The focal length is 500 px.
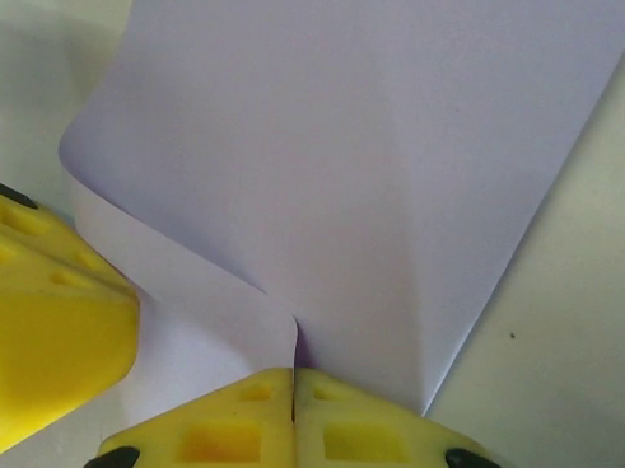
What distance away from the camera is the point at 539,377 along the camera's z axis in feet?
0.24

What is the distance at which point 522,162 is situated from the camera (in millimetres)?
71

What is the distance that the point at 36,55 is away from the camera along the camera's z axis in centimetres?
13.9

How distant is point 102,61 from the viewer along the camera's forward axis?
0.399 feet

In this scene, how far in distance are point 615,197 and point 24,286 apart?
0.08m

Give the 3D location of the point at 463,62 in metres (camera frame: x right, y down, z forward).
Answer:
(0.022, -0.025, 0.073)

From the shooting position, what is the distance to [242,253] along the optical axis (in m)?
0.10

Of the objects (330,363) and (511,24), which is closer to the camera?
(511,24)

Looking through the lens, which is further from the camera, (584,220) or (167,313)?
(167,313)

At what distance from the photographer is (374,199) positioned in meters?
0.08

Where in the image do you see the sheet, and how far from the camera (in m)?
(391, 99), 0.080 m

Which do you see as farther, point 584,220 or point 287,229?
point 287,229

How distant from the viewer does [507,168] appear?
72mm

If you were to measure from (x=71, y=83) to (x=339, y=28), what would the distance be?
8.4cm

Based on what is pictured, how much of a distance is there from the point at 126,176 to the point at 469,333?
8.7cm

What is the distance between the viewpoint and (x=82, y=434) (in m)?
0.14

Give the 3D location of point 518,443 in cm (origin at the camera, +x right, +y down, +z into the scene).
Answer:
(3.0, 3.1, 7.5)

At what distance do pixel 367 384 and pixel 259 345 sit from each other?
0.02 metres
